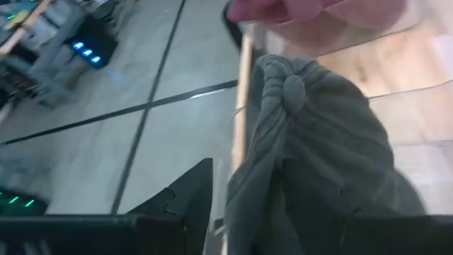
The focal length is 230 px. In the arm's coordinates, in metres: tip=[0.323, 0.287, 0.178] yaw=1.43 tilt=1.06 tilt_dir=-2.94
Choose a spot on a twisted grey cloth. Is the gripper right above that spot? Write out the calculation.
Twisted grey cloth: pixel (304, 142)
Where the gripper would land: (330, 234)
Gap right in the image ≈ 0.025 m, ignoring height (the point only appears left of the landing spot because of the viewpoint)
Gap up in the image ≈ 0.015 m
Image right, in the arm's axes = (cos(yaw), sin(yaw)) = (cos(1.43), sin(1.43)) = (0.140, 0.990)
Image up, in the arm's axes = (-sin(yaw), cos(yaw)) = (-0.990, 0.140)
Move = gap right * image right + gap up * image up = 0.025 * (0.140, 0.990) + 0.015 * (-0.990, 0.140) = (-0.011, 0.027) m
Goal = tip + move = (0.323, 0.287) + (-0.011, 0.027) = (0.312, 0.314) m
Distance to move = sqrt((-0.011)^2 + 0.027^2) = 0.029 m
Lined up (within 0.02 m)? 0.029 >= 0.02, so no
